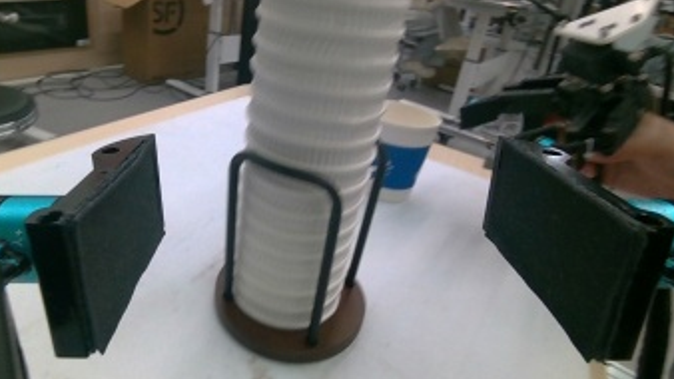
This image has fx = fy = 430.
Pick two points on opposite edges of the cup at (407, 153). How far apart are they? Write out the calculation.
True span ≈ 10.3 cm
Endpoints: (403, 198), (412, 105)
Span in pixels = sqrt((412 - 403)^2 + (198 - 105)^2) = 93 px
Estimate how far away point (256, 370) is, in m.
0.261
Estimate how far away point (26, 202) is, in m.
0.080
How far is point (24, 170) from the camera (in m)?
0.428
